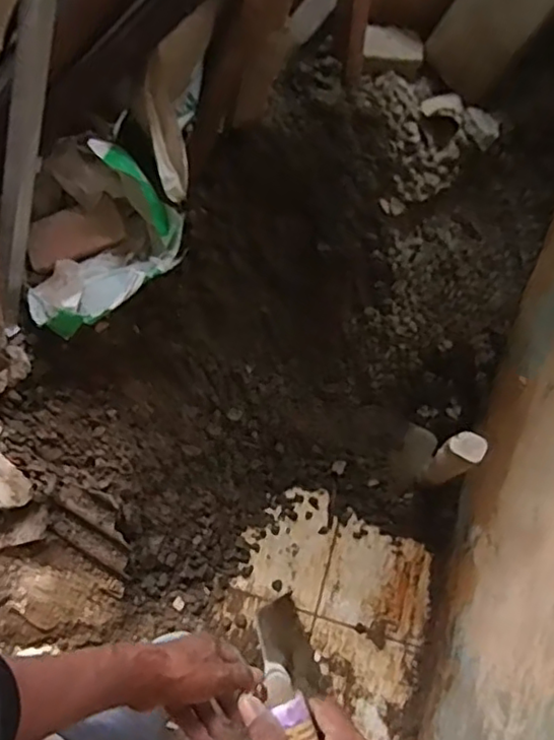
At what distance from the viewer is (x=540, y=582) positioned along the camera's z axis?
0.956 m

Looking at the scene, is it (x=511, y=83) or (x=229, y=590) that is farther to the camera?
(x=229, y=590)

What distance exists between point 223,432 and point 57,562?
438 mm

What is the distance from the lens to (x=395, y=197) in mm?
1320

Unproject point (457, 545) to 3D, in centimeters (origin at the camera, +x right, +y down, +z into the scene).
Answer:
(36.2, 36.6, 134.5)

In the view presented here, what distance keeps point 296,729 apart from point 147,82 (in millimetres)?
886

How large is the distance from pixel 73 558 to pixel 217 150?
0.844 meters

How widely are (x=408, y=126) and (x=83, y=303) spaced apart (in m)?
0.692

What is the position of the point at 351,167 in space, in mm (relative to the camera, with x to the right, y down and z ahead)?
(128, -365, 1219)

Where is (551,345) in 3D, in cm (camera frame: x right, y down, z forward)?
(46.2, -3.7, 115.5)

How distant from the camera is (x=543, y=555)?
0.965m

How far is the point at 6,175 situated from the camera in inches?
39.25

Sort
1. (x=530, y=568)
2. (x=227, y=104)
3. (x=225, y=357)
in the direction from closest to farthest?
(x=530, y=568), (x=227, y=104), (x=225, y=357)

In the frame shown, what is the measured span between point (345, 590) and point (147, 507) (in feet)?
1.500

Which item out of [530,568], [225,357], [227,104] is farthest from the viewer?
[225,357]

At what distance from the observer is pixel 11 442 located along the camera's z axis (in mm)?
1197

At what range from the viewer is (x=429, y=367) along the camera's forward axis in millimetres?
1431

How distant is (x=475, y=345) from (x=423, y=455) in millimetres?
266

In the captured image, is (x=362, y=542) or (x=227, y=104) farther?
(x=362, y=542)

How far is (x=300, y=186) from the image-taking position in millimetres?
1196

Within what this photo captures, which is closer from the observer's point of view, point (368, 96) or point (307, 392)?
point (368, 96)

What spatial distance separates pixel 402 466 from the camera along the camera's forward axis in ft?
4.870

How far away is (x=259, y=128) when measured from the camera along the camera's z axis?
1.143m
